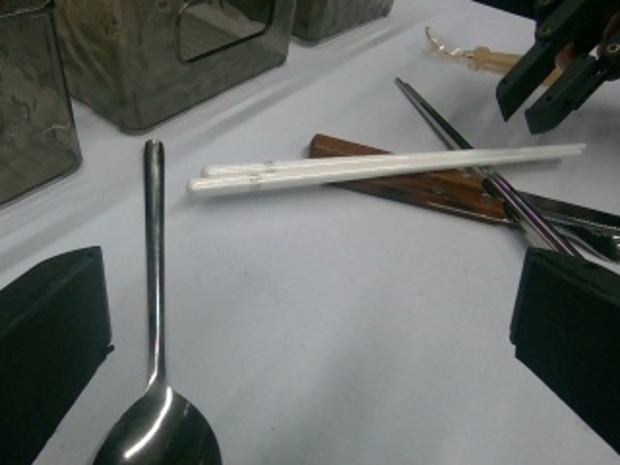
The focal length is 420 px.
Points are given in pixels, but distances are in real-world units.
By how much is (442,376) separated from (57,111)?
0.192m

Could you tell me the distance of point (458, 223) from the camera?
9.03 inches

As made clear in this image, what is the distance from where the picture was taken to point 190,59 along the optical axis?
22.7cm

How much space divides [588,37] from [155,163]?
0.840ft

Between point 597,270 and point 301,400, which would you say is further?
point 301,400

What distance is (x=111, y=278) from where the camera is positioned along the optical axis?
16.2 centimetres

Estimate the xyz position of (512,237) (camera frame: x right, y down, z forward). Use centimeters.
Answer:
(10.6, 0.3, 23.1)

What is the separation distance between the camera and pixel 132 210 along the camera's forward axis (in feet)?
0.618

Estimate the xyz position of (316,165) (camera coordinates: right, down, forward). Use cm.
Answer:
(0.3, -3.4, 21.4)

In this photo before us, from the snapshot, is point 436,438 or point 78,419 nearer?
point 78,419

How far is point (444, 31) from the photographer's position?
427mm

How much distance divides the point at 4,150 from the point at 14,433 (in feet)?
0.473

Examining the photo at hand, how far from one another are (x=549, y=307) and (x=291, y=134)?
7.74 inches

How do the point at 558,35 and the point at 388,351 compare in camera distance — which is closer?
the point at 388,351

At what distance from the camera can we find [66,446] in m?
0.120

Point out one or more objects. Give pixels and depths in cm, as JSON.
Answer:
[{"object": "spoon", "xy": [155, 425], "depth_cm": 12.6}]

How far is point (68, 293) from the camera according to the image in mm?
69

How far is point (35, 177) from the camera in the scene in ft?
0.587
